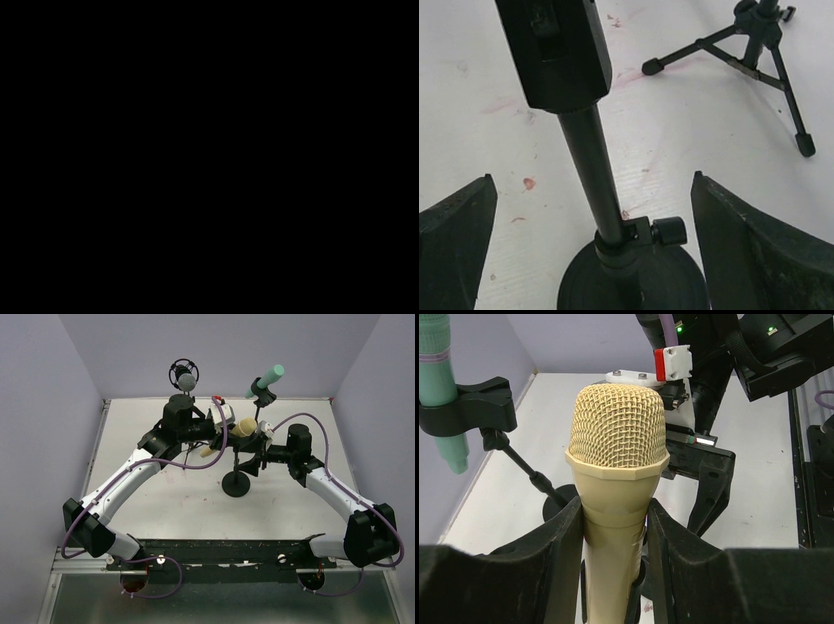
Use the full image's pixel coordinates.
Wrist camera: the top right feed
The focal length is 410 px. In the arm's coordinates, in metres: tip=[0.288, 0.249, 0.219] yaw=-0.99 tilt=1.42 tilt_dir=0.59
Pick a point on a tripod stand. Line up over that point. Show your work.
Tripod stand: at (755, 37)
Going straight down, the gripper lands at: (616, 292)
Offset right in the image ≈ 0.127 m
Offset up in the image ≈ 0.198 m
Image right, in the arm's axes = (cos(yaw), sin(yaw)) = (cos(-0.99), sin(-0.99)) = (0.549, -0.836)
Image up, in the arm's axes = (-sin(yaw), cos(yaw)) = (0.836, 0.549)
Move = offset right × image right + offset up × image up = 0.127 × (0.549, -0.836) + 0.198 × (0.836, 0.549) = (0.235, 0.003) m
Target = tip + move = (0.288, 0.249) + (0.235, 0.003) = (0.523, 0.252) m
Distance to move = √(0.235² + 0.003²) = 0.235 m
Lined up already (within 0.02 m)? 0.235 ≥ 0.02, so no
